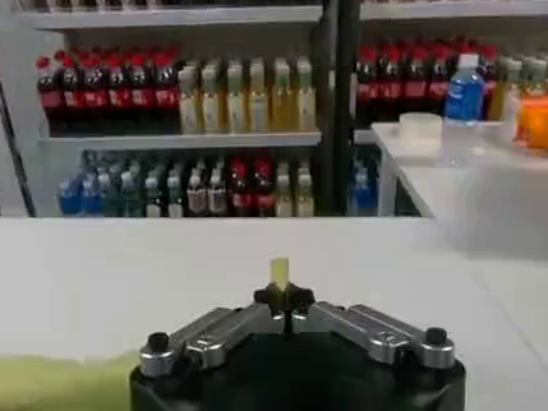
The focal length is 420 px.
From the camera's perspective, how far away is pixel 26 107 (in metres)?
1.891

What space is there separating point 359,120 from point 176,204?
65.0 cm

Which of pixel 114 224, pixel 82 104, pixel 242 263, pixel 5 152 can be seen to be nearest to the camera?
pixel 242 263

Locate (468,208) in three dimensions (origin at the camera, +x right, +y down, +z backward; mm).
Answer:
(299, 5, -649)

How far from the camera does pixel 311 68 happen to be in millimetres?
1263

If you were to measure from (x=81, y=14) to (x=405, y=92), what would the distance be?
965 millimetres

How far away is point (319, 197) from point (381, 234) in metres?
0.799

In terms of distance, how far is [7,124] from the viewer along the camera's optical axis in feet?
3.990

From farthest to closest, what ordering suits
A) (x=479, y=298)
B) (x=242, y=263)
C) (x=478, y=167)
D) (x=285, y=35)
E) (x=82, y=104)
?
(x=285, y=35) → (x=82, y=104) → (x=478, y=167) → (x=242, y=263) → (x=479, y=298)

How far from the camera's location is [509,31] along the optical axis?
1452mm

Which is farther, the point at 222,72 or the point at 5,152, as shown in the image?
the point at 5,152

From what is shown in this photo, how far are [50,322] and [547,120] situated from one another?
0.943 m

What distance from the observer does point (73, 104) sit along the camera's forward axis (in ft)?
4.246

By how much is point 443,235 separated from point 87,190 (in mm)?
1183

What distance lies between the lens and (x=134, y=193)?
140.9cm

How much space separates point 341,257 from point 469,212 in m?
0.242

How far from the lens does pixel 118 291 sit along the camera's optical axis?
47.1cm

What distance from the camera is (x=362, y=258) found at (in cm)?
52.2

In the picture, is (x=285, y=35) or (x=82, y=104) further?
(x=285, y=35)

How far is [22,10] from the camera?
1.226 m

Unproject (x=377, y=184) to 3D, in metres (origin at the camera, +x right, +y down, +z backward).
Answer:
(0.337, -0.069, -1.379)

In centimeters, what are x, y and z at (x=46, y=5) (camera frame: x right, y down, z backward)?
(-66.9, -58.7, -123.3)

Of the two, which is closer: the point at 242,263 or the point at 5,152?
the point at 242,263
